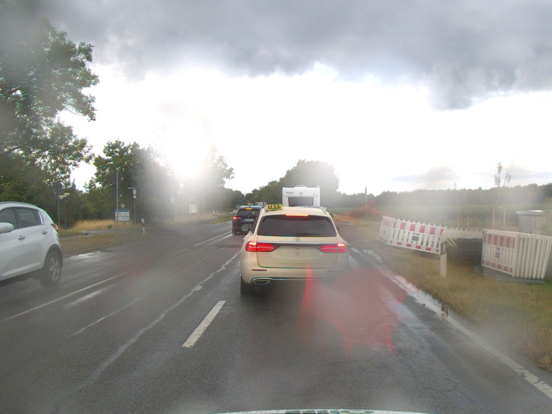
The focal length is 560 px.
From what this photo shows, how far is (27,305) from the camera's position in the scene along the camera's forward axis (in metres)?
8.92

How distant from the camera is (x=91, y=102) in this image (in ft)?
97.0

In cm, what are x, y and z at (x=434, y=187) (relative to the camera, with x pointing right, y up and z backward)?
(329, 38, -1145)

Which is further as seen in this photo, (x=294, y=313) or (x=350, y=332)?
(x=294, y=313)

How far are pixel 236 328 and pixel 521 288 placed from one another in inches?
242

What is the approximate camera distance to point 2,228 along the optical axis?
30.3 ft

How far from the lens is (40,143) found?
107ft

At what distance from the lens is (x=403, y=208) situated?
5563 centimetres

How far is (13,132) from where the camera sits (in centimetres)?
2775

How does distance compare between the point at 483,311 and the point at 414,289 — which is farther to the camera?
the point at 414,289

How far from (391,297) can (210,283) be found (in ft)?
12.5

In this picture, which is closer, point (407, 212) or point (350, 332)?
point (350, 332)

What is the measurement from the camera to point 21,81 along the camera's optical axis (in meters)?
26.0

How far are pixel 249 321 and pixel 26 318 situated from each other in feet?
10.2

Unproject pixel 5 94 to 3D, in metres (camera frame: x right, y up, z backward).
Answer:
(-13.74, 5.43, -28.87)

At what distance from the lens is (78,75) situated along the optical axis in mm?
29354

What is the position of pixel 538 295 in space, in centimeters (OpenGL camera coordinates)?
(487, -156, -1015)

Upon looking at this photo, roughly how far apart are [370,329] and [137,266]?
9297 mm

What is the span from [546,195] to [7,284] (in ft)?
46.8

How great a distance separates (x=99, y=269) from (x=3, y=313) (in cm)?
524

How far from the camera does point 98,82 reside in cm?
3030

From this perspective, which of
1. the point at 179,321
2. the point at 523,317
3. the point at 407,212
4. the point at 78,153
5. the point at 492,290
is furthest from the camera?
the point at 407,212

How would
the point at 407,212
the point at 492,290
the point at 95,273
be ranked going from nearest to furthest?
1. the point at 492,290
2. the point at 95,273
3. the point at 407,212
